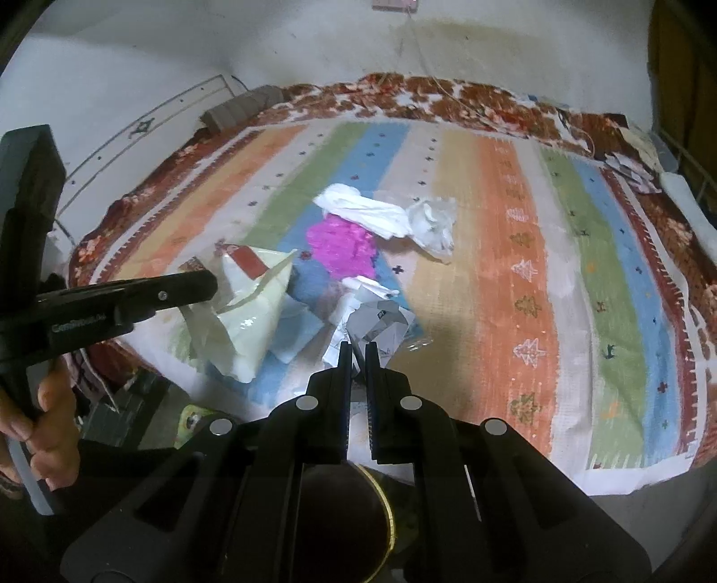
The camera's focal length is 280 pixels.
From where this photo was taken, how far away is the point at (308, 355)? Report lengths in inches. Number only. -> 12.4
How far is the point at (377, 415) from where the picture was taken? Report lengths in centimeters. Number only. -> 7.5
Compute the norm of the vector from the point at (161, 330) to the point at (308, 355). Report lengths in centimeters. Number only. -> 27.3
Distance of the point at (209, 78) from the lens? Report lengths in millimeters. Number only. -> 985
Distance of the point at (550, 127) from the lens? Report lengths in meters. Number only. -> 0.665
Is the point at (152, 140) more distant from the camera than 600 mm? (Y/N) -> Y
